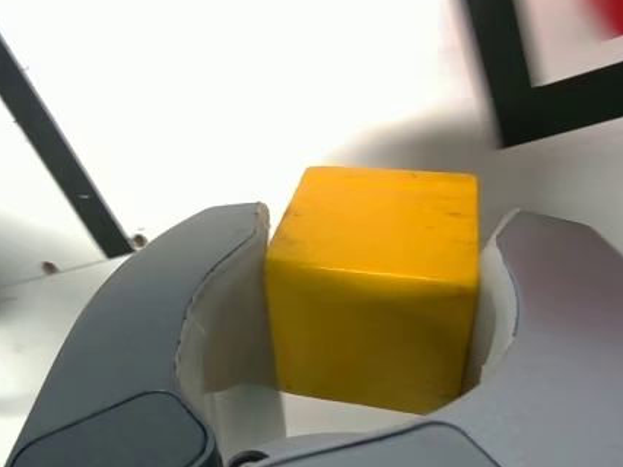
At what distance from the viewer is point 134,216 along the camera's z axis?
263 mm

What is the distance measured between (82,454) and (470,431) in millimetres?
45

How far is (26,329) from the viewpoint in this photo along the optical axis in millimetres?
327

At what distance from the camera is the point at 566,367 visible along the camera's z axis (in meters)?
0.070

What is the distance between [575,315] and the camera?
0.078 m

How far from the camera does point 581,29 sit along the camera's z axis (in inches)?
7.22

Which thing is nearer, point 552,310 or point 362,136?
point 552,310

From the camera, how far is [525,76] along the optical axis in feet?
0.637

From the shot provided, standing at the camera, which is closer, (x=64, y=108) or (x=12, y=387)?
(x=64, y=108)

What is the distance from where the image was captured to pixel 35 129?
250mm

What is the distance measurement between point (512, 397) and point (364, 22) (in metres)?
0.158

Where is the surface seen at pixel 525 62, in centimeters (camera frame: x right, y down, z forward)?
(6.9, -5.5, 19.2)

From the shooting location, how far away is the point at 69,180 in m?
0.260

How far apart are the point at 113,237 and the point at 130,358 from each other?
0.207m

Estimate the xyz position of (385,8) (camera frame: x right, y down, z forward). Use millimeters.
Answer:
(24, -74, 192)

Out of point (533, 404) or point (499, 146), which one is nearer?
point (533, 404)

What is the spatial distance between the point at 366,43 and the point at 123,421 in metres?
0.163

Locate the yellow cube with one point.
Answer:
(374,283)
